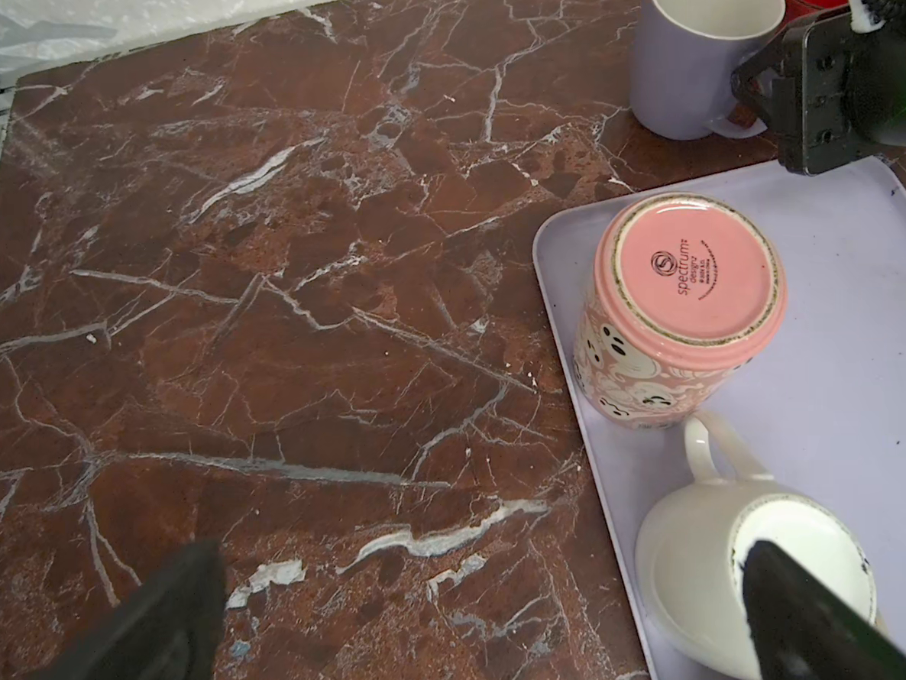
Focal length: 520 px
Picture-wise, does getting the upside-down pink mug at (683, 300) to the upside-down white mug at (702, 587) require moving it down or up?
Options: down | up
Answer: down
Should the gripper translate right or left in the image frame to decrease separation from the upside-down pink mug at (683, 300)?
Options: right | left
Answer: right
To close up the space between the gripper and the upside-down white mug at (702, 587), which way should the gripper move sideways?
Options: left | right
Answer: right
